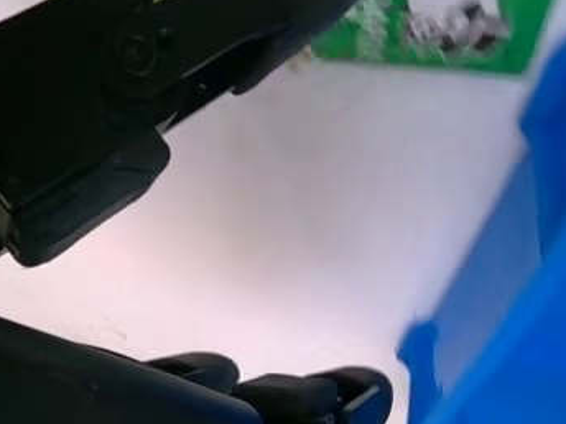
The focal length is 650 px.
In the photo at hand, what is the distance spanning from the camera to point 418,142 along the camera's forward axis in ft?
0.843

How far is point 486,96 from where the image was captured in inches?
9.34

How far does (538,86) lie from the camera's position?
0.761 ft

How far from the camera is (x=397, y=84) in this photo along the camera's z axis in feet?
0.786

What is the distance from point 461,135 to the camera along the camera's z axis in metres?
0.252

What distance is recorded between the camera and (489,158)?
25.8 cm

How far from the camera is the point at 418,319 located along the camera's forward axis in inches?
13.48
